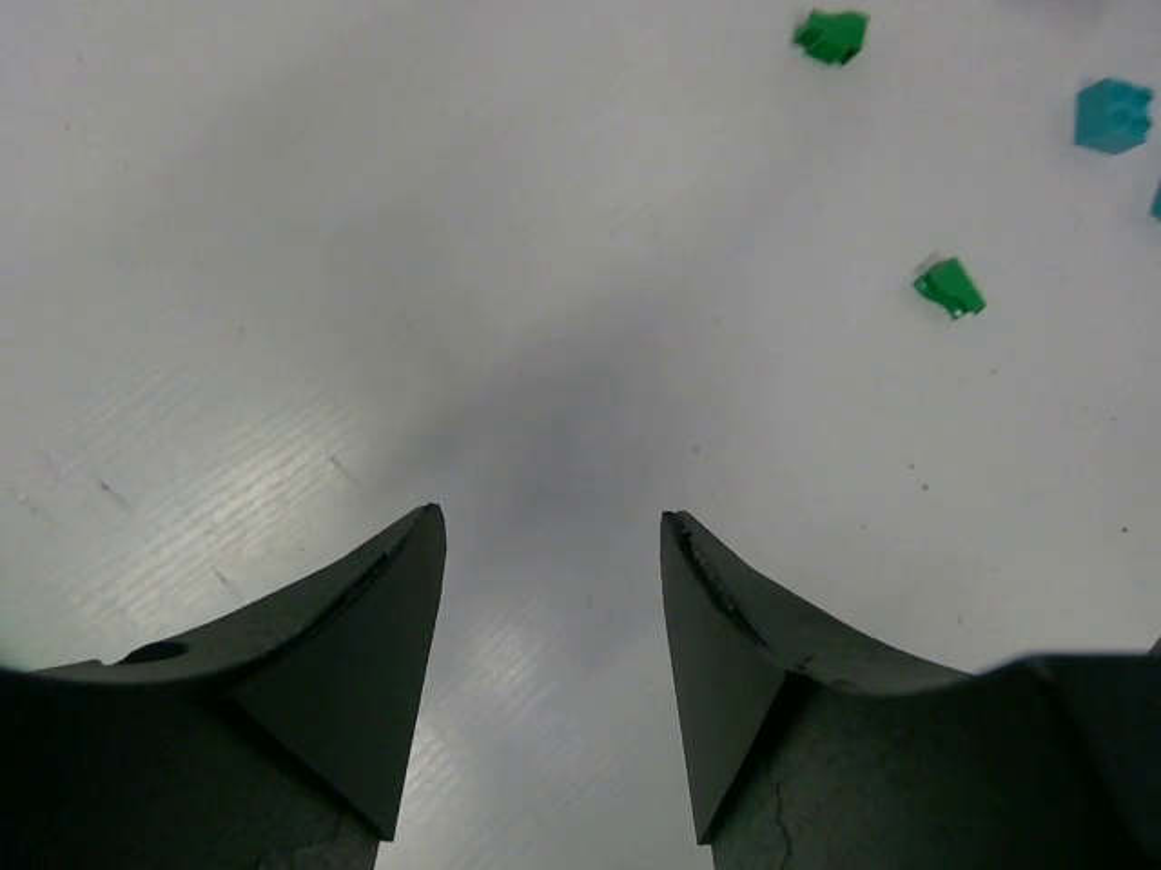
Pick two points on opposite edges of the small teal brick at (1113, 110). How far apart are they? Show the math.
True span ≈ 3.8 cm
Edges: (1111, 153), (1116, 81)
Apparent span = sqrt((1116 - 1111)^2 + (153 - 81)^2) = 72 px
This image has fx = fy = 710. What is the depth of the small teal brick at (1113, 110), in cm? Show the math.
Distance = focal length * true span / apparent span = 710 * 3.8 / 72 = 37.5 cm
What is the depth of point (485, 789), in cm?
31.0
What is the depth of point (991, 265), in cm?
39.0
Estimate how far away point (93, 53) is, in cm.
27.7
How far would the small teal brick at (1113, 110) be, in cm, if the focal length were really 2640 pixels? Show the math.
Distance = focal length * true span / apparent span = 2640 * 3.8 / 72 = 139.3 cm
